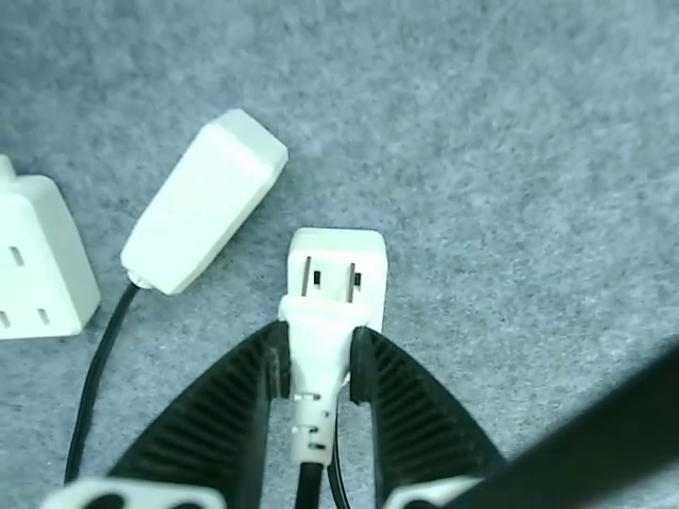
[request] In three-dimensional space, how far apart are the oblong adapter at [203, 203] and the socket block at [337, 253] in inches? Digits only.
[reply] 1.6
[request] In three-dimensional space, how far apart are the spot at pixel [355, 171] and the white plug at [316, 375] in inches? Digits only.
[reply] 2.4
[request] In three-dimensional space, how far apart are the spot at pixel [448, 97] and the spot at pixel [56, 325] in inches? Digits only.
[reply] 5.4
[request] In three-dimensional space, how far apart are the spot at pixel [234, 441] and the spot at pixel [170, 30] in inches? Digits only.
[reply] 4.2
